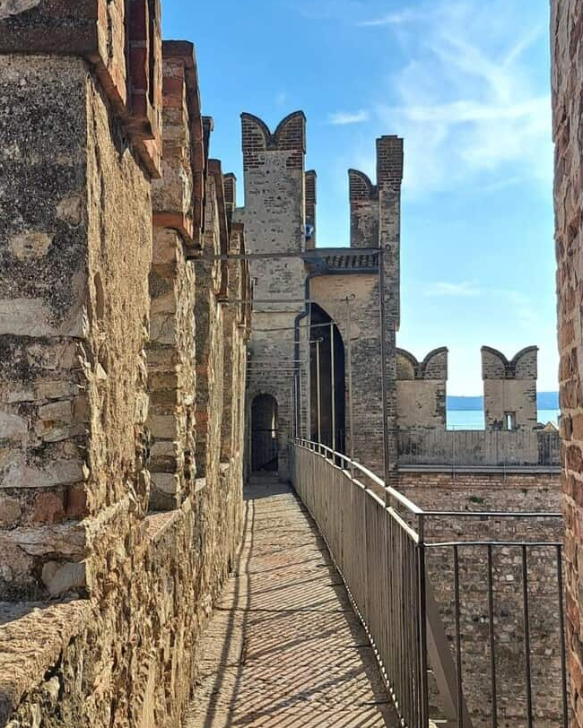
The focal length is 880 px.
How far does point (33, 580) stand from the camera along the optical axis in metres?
2.72

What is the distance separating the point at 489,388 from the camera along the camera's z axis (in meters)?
20.4

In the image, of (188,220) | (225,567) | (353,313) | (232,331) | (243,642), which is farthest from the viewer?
(353,313)

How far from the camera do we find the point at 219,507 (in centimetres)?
831

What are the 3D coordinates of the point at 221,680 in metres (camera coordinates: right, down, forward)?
(-0.44, 2.00, 5.70)

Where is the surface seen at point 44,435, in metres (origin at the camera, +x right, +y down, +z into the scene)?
(-0.76, 0.22, 2.74)

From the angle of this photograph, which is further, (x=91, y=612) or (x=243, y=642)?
(x=243, y=642)

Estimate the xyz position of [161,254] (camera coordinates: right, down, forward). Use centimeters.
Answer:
(-74, -63, 505)

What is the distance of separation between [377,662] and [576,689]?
9.05 ft

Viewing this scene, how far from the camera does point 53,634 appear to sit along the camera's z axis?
2340mm

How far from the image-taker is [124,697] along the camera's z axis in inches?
127

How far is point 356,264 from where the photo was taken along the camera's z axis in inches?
891

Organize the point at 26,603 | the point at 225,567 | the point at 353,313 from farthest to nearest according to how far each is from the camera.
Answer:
1. the point at 353,313
2. the point at 225,567
3. the point at 26,603

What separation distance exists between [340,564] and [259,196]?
15.0m

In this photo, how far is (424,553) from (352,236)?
1903 centimetres

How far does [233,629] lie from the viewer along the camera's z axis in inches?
271

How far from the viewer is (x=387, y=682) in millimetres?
5237

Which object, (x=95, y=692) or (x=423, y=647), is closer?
(x=95, y=692)

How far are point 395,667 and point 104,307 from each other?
283 cm

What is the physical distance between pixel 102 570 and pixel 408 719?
2.14m

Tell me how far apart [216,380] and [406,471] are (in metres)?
11.1

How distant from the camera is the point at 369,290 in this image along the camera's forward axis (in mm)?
23004

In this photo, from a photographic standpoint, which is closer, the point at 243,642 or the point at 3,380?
the point at 3,380
